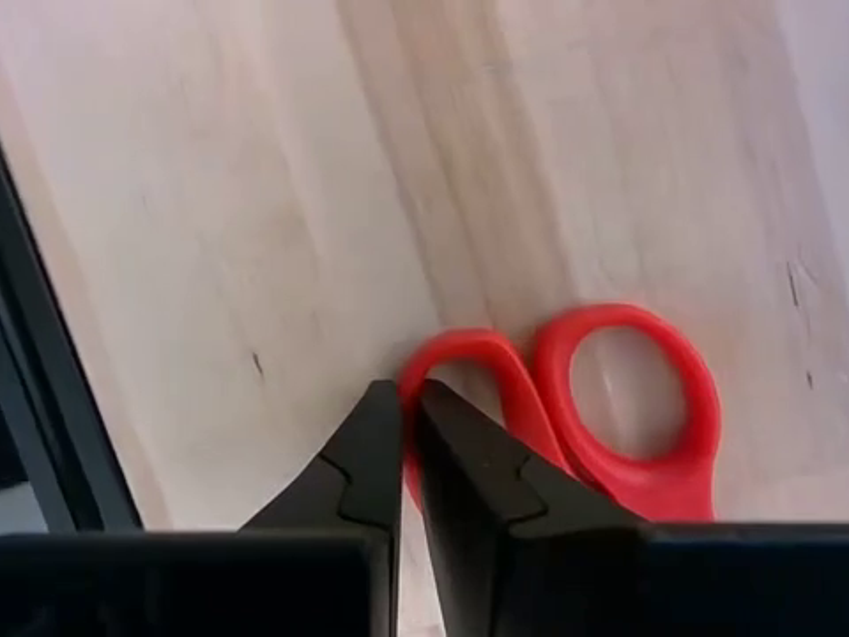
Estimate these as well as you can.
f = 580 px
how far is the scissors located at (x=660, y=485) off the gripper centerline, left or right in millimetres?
right by 38
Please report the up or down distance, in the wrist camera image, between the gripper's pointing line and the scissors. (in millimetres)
down by 3
